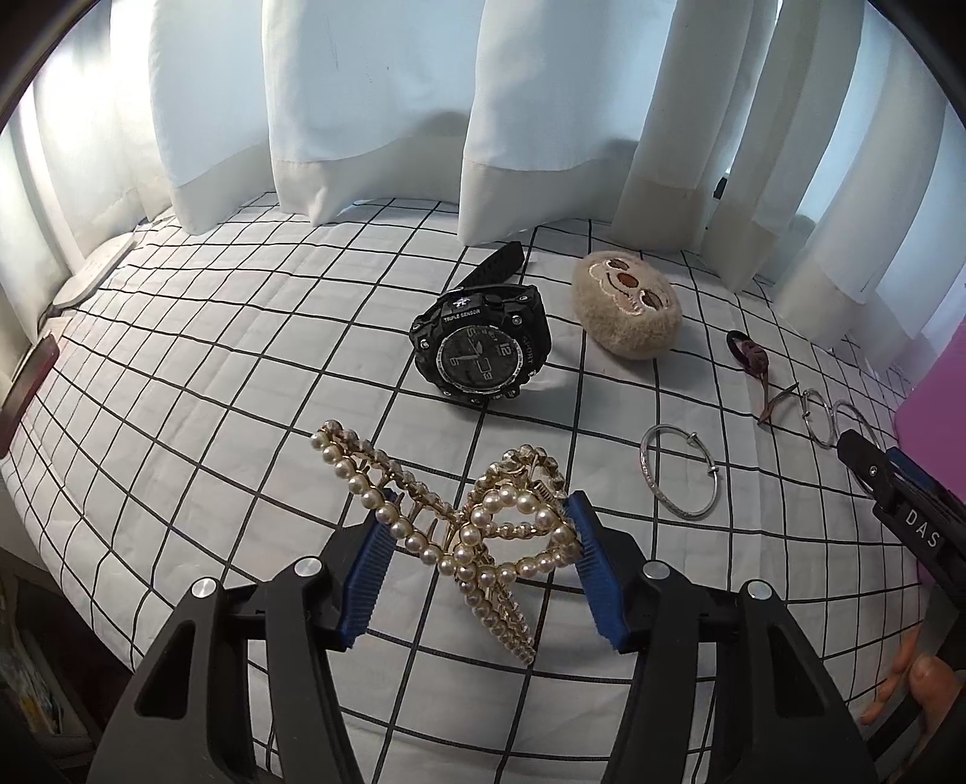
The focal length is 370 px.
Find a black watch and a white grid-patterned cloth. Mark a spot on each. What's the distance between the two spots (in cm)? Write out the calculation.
Black watch: pixel (481, 341), depth ≈ 16.3 cm
White grid-patterned cloth: pixel (206, 483), depth ≈ 15.3 cm
Gap across the image ≈ 16.2 cm
Depth gap = 16.3 - 15.3 = 1.0 cm
Total distance = sqrt(gap across the image^2 + depth gap^2) = sqrt(16.2^2 + 1.0^2) = 16.2 cm
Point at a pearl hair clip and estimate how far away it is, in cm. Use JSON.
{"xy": [468, 562], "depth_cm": 9.4}
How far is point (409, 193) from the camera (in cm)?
31.5
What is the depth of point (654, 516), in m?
0.161
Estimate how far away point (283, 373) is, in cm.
19.5
